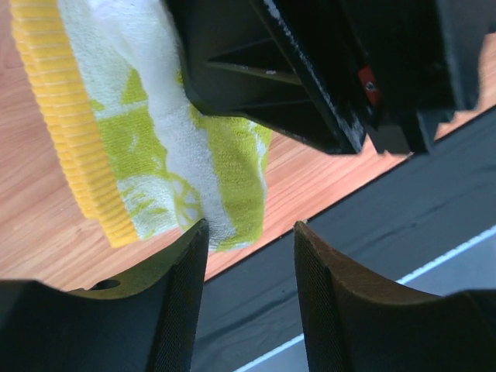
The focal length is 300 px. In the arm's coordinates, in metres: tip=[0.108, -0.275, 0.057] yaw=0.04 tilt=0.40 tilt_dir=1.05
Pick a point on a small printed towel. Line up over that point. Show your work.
Small printed towel: at (152, 167)
Where the gripper would land: (249, 225)
Gap right in the picture ≈ -0.045 m
Gap up in the picture ≈ 0.026 m
Picture right, in the arm's axes = (cos(yaw), sin(yaw)) = (cos(0.04), sin(0.04)) = (0.999, 0.040)
Picture up, in the arm's axes = (-sin(yaw), cos(yaw)) = (-0.040, 0.999)
Move = gap right · picture right + gap up · picture up = -0.045 · (0.999, 0.040) + 0.026 · (-0.040, 0.999) = (-0.046, 0.024) m
Goal = tip + move = (0.108, -0.275) + (-0.046, 0.024) = (0.062, -0.251) m
Length of the move = √((-0.046)² + 0.024²) = 0.052 m
Lined up before the move (within 0.02 m)? 0.052 ≥ 0.02, so no
